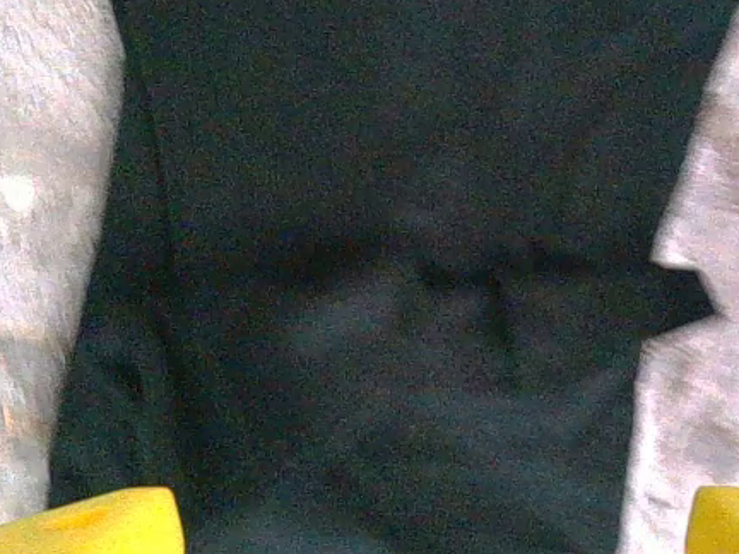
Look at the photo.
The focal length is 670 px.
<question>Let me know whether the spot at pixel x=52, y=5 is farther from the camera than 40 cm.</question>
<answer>No.</answer>
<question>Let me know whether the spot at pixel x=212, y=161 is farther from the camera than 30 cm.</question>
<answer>No.</answer>
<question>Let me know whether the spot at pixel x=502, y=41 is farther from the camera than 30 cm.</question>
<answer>No.</answer>
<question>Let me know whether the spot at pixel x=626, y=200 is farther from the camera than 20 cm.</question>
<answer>Yes.</answer>
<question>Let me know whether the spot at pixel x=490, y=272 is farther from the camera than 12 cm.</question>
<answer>Yes.</answer>
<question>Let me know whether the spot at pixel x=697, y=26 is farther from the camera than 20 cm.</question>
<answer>Yes.</answer>
